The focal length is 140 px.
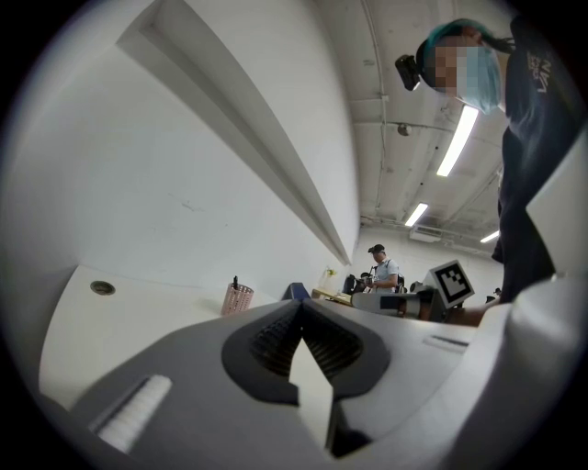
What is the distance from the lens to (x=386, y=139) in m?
1.822

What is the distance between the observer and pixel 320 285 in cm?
198.8

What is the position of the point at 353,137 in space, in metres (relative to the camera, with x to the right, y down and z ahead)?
(0.860, -1.446, 1.733)

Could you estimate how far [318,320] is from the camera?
0.087 metres

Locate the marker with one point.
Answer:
(235,281)

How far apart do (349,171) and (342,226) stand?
2.530 ft

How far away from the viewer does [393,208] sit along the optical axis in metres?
3.473

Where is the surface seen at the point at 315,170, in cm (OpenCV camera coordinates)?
(12.7, -40.3, 82.5)

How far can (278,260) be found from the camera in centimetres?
95.2

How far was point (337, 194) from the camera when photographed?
4.397ft

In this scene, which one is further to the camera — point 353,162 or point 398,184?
point 398,184

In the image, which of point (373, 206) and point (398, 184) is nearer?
point (398, 184)

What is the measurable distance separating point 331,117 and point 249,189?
94.7 centimetres

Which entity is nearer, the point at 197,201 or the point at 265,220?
the point at 197,201

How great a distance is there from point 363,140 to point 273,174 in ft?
6.900

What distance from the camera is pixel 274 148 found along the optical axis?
63.4 cm

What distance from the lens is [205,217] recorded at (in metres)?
0.469

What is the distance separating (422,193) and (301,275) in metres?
3.548

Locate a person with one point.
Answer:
[382,271]
